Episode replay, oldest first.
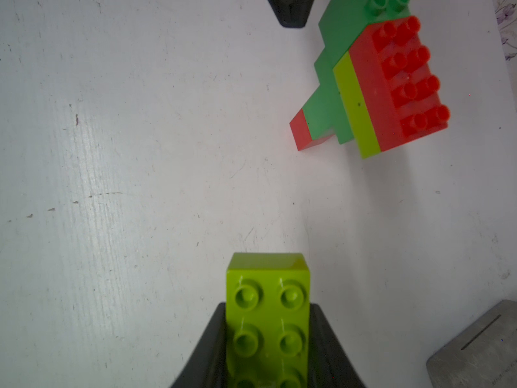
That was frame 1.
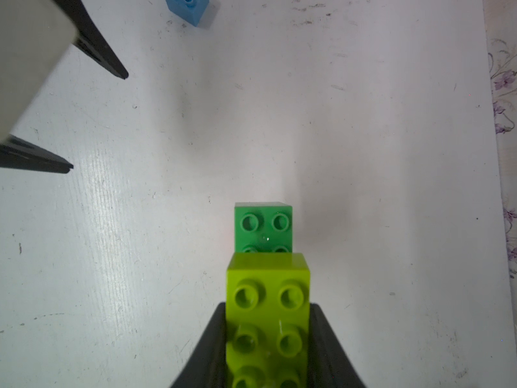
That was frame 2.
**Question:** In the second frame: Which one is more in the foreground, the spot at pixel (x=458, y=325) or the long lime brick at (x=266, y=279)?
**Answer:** the long lime brick at (x=266, y=279)

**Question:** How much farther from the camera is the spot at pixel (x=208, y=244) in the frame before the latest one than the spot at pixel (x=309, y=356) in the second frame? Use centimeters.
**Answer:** 14.2cm

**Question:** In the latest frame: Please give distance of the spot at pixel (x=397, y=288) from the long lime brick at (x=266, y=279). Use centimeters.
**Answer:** 28.0cm

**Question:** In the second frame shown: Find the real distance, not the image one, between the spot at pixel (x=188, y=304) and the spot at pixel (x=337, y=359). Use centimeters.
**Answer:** 22.1cm

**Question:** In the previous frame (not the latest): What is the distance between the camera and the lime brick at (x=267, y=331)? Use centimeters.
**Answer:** 8.2cm

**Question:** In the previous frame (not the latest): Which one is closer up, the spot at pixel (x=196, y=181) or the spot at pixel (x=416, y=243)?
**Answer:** the spot at pixel (x=196, y=181)

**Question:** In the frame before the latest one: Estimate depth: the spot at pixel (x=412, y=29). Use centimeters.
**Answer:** 11.8cm

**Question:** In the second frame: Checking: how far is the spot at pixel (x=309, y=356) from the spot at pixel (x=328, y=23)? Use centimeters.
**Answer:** 31.5cm

